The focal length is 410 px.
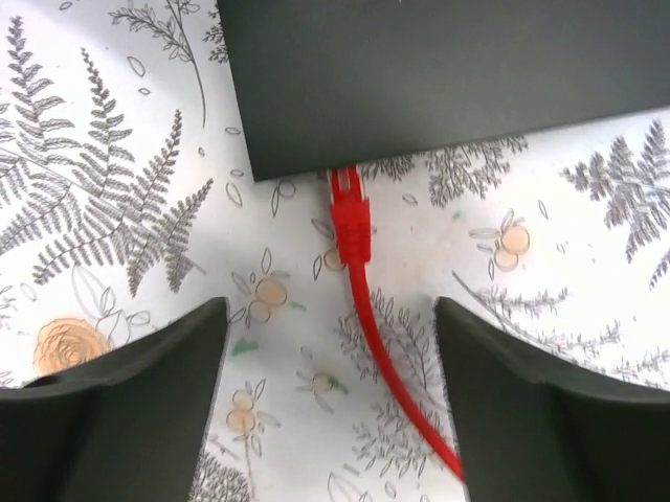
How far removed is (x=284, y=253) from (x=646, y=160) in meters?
0.131

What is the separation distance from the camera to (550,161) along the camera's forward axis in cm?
14.2

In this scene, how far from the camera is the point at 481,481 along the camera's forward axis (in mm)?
102

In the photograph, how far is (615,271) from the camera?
147mm

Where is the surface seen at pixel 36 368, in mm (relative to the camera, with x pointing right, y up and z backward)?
(-138, -52, -187)

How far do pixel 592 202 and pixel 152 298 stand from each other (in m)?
0.173

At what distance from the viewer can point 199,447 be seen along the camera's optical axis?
0.116 metres

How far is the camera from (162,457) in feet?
0.302

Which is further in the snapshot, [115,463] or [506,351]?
[506,351]

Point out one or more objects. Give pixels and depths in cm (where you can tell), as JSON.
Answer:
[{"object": "red plug", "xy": [351, 218], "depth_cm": 13.9}, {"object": "red cable", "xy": [394, 378]}]

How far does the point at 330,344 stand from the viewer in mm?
166

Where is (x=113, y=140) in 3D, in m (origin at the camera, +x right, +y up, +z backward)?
(-0.087, 0.045, -0.160)

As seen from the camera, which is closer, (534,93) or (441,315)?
(534,93)

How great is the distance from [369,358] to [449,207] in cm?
6.7

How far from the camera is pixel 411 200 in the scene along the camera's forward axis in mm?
151

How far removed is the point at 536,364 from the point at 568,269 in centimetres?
7.7

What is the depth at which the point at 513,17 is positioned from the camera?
112 mm

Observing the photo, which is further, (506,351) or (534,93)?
(534,93)
